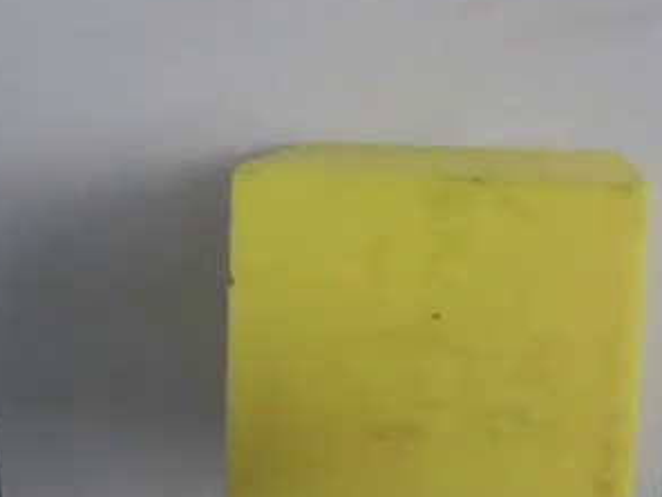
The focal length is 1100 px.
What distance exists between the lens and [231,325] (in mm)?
165

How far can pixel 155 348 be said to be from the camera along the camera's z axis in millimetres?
235

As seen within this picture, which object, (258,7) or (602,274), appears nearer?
(602,274)

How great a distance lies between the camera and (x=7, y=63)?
23.3 cm

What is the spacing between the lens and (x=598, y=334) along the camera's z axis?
0.155 metres

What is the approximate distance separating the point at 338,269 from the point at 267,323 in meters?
0.014

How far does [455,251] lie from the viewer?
0.516ft

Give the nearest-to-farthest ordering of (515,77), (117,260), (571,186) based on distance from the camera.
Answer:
(571,186)
(515,77)
(117,260)

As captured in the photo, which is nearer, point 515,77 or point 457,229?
point 457,229

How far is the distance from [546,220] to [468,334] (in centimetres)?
2.0

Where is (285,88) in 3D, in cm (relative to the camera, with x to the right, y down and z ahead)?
(-0.9, -3.3, 22.2)

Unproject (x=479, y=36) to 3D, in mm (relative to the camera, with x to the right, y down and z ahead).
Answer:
(29, -41, 213)

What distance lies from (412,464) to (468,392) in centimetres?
1.4

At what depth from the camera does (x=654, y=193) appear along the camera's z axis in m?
0.211

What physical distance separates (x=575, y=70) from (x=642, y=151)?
2.0cm

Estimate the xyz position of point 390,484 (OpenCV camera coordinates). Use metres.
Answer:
(0.009, 0.035, 0.165)

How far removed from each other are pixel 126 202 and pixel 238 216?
7.6cm

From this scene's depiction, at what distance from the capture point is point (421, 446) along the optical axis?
0.163 metres

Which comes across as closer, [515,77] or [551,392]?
[551,392]

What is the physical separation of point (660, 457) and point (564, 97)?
72 mm

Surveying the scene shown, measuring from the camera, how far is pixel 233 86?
8.83 inches

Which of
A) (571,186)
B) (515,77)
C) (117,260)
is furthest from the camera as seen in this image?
(117,260)

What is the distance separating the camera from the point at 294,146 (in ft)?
0.710
